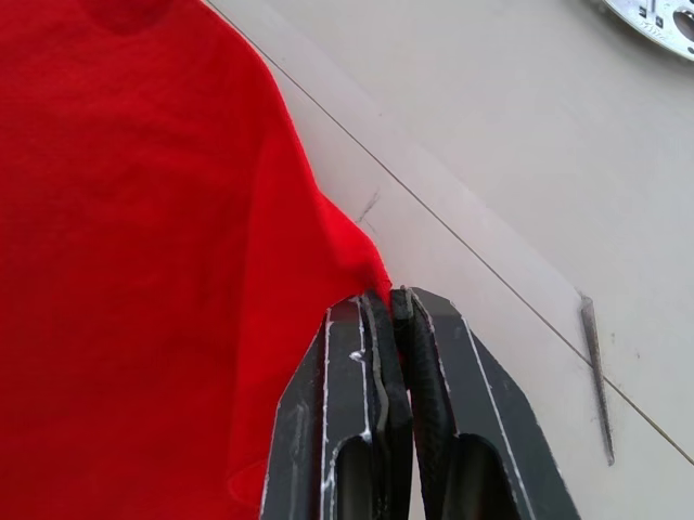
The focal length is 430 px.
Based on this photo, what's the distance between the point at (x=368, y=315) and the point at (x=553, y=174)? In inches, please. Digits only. 7.0
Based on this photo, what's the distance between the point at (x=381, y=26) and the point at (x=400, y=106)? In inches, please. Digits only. 1.9
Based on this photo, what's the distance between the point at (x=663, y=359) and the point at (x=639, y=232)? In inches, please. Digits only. 2.6
